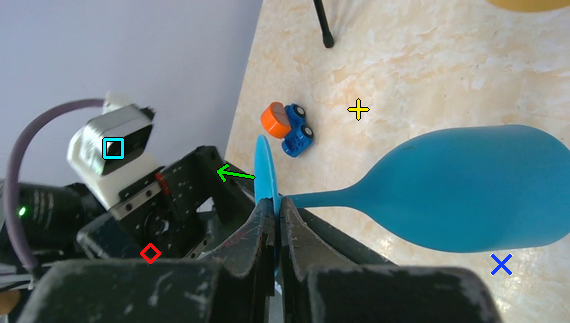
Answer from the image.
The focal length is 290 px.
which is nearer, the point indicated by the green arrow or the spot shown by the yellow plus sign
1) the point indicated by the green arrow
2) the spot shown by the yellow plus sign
1)
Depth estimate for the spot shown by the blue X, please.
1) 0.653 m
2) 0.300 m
2)
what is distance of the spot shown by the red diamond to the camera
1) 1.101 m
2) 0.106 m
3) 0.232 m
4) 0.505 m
3)
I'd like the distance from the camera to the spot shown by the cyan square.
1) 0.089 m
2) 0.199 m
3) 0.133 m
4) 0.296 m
2)
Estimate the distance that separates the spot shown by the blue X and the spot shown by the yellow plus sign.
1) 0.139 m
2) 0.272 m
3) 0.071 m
2)
